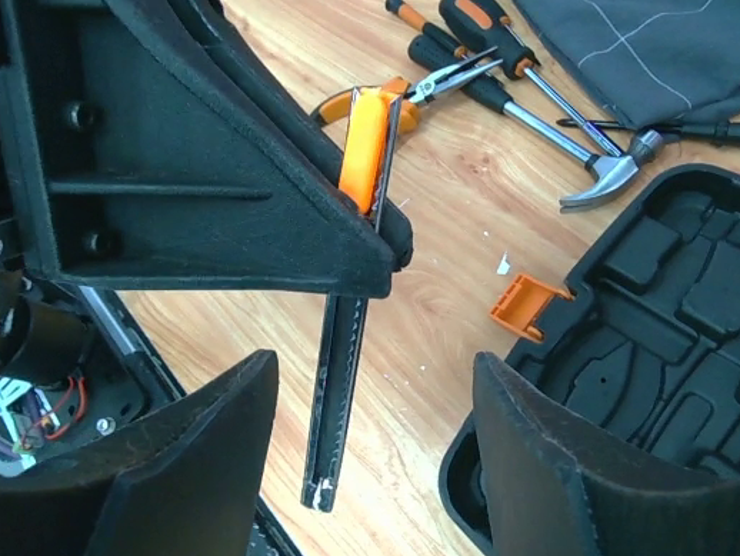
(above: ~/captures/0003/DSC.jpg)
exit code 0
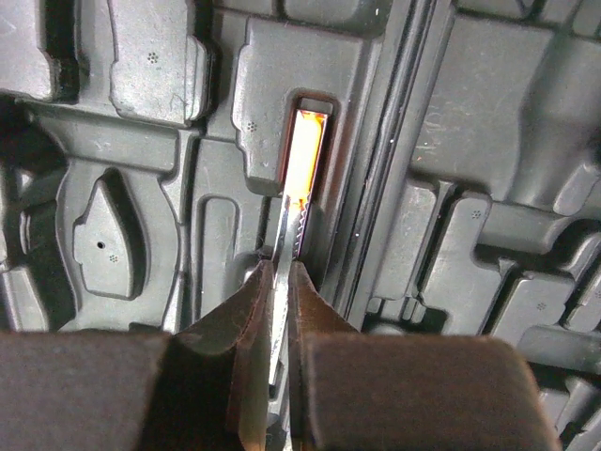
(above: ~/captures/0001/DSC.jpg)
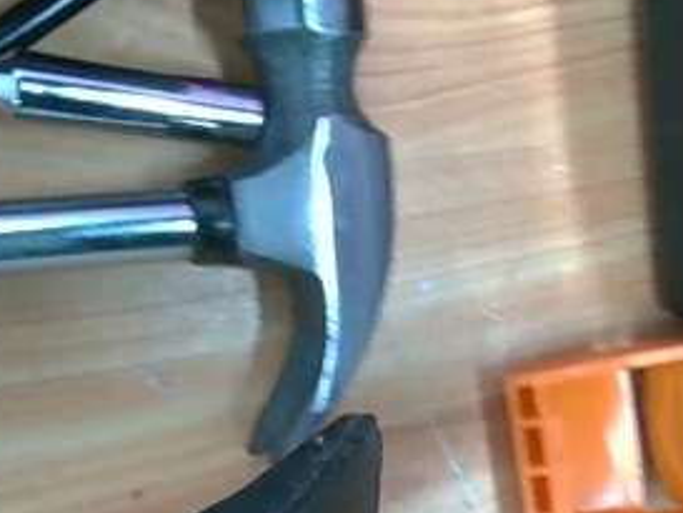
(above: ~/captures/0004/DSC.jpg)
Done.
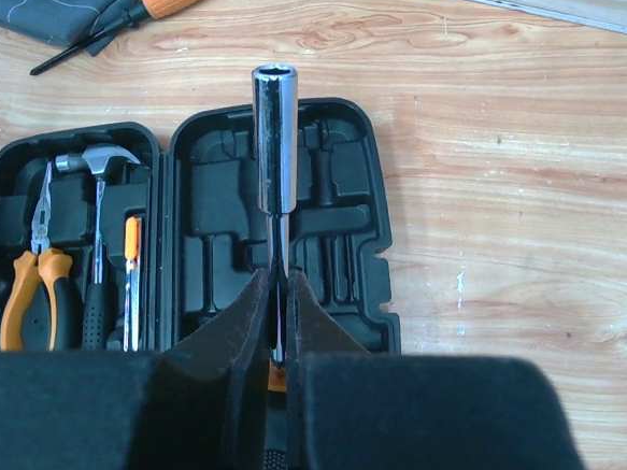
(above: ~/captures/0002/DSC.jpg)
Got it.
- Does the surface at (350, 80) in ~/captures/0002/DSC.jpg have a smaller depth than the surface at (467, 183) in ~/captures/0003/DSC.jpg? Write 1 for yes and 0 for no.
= 1
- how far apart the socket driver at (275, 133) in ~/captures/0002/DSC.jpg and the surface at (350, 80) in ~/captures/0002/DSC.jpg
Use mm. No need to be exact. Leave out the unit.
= 251
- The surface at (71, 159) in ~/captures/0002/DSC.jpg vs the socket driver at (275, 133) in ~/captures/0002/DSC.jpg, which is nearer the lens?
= socket driver at (275, 133) in ~/captures/0002/DSC.jpg
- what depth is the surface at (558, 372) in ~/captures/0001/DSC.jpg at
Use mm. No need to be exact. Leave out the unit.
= 174
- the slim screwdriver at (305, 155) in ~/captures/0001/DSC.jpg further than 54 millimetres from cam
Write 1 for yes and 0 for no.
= 1
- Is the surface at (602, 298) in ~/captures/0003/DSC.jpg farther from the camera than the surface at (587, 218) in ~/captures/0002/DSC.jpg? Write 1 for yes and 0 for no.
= 1
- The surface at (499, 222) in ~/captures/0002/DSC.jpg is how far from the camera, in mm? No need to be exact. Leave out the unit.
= 286
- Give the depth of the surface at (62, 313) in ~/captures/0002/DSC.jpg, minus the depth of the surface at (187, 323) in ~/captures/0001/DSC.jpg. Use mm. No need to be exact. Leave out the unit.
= 111
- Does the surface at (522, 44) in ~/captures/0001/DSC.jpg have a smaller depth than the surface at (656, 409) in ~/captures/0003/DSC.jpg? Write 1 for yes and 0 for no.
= 1
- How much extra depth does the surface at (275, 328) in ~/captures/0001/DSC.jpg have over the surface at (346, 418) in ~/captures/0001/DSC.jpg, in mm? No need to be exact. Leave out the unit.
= 129
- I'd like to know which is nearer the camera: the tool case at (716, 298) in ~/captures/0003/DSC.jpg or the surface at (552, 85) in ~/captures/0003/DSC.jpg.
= tool case at (716, 298) in ~/captures/0003/DSC.jpg
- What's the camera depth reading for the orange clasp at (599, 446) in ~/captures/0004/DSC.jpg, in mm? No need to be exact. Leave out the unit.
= 176
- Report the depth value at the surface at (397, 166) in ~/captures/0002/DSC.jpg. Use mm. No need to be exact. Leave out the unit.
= 302
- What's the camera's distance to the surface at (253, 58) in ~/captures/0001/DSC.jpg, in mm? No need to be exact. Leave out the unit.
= 117
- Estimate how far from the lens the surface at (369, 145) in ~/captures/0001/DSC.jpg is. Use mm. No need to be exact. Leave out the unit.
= 119
